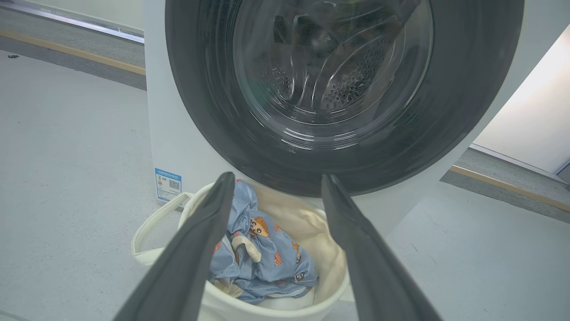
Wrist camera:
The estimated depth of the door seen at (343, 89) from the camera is 0.39 m.
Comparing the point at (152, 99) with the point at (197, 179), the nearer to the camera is the point at (152, 99).
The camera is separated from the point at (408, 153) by 0.36 m.
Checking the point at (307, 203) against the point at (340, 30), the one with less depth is the point at (340, 30).
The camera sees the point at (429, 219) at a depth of 0.86 m.
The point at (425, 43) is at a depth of 0.30 m.
